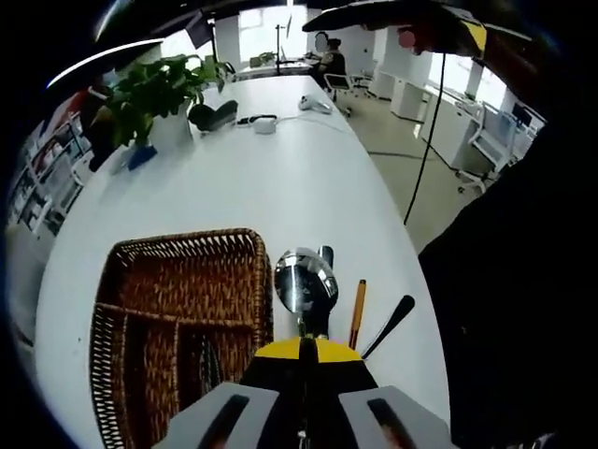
Checking: how far is the long white table at (279, 178) from my camera right now?
Options: 32.9 centimeters | 56.4 centimeters
-> 32.9 centimeters
Report the point-to-point distance between the shiny metal spoon at (305, 279) and the long white table at (279, 178).
Options: 40.4 centimeters | 66.9 centimeters | 24.4 centimeters
-> 24.4 centimeters
Camera distance of the brown wicker basket at (177, 250)?
Options: 21.5 centimeters | 42.2 centimeters | 11.0 centimeters
-> 21.5 centimeters
which is deeper point (178, 303) or point (454, 217)
Options: point (178, 303) | point (454, 217)
-> point (454, 217)
Could you estimate how far the shiny metal spoon at (305, 279) is from the camera?
Options: 13.6 centimeters | 20.7 centimeters
-> 13.6 centimeters
Compared with point (260, 275), is point (445, 208) farther from the camera?
Options: No | Yes
-> Yes
Quick one: depth of point (288, 239)?
Options: 25.7 centimeters | 227.4 centimeters | 53.2 centimeters | 109.9 centimeters
-> 25.7 centimeters
Which sits further from the lens, point (394, 345) or point (397, 168)?
Options: point (397, 168) | point (394, 345)
-> point (397, 168)
